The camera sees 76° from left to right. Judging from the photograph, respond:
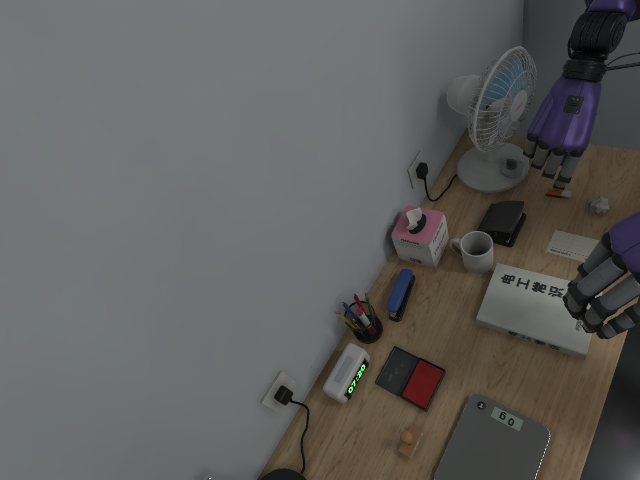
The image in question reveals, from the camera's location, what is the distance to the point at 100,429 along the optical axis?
623 millimetres

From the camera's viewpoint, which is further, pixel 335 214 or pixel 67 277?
pixel 335 214

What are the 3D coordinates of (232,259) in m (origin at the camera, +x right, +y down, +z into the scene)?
(-0.157, 0.035, 0.738)

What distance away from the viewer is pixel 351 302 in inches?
45.08

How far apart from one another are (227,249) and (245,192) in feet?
0.344

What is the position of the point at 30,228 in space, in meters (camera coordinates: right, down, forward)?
(-0.333, -0.013, 0.472)

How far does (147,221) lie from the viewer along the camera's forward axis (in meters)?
0.585

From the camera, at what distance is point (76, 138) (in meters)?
0.483

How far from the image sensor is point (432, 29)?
1.064 meters

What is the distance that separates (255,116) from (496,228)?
739 mm

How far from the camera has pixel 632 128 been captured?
1700 millimetres

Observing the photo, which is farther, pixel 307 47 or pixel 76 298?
pixel 307 47

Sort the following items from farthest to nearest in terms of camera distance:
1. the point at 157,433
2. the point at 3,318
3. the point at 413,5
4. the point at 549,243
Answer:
the point at 549,243
the point at 413,5
the point at 157,433
the point at 3,318

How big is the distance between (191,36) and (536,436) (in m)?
0.971

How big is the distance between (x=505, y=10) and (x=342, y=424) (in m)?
1.439

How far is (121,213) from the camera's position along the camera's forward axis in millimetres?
552

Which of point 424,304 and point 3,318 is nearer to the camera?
point 3,318

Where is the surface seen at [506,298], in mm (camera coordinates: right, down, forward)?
(461, 145, 1015)

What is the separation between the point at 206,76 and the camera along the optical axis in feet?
1.945

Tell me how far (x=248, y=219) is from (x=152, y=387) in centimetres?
32.3

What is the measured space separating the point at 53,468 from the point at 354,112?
818 mm

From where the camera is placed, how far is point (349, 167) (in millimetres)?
946

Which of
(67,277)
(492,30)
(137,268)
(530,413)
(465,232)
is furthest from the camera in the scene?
(492,30)
